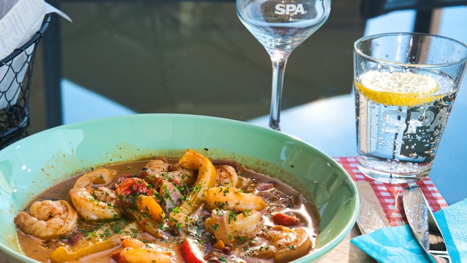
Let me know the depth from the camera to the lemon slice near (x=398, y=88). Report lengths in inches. 25.2
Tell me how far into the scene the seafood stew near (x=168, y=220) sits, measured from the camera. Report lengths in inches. 22.8
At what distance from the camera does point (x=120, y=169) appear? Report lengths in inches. 25.7
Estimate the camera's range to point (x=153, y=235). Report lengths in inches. 22.3
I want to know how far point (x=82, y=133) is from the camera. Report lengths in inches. 25.5
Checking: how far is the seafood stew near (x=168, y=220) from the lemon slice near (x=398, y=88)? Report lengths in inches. 7.8
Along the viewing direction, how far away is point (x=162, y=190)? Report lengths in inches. 23.5
